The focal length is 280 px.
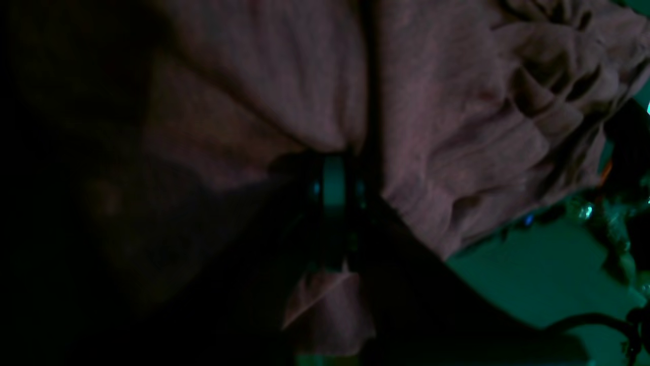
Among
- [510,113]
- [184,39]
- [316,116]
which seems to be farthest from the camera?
[510,113]

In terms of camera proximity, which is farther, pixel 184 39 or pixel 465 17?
pixel 465 17

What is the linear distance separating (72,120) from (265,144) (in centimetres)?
4.9

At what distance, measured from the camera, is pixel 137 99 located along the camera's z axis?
0.070m

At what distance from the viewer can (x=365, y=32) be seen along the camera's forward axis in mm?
88

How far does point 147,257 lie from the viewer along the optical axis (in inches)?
3.33

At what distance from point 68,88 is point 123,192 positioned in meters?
0.028

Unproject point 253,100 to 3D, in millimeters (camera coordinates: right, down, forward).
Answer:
(-22, -25, 80)

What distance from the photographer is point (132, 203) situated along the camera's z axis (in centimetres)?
7.8

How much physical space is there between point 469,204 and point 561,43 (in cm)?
8.9

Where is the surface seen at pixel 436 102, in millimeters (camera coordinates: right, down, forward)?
(44, -34, 114)

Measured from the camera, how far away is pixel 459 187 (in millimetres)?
140

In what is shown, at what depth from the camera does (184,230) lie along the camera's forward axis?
0.087 meters

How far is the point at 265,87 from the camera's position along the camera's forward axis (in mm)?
79

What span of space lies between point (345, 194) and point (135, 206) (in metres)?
0.063

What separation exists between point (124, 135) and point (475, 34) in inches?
4.91

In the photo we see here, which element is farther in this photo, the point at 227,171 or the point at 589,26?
the point at 589,26

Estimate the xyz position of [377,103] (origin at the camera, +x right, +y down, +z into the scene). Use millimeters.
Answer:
(17, -29, 98)

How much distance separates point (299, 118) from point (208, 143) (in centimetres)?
2.9

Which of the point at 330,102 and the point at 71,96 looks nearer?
the point at 71,96

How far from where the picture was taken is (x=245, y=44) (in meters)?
0.072

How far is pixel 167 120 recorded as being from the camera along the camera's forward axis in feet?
0.242

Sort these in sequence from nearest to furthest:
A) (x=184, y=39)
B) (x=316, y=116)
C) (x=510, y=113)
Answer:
(x=184, y=39) < (x=316, y=116) < (x=510, y=113)
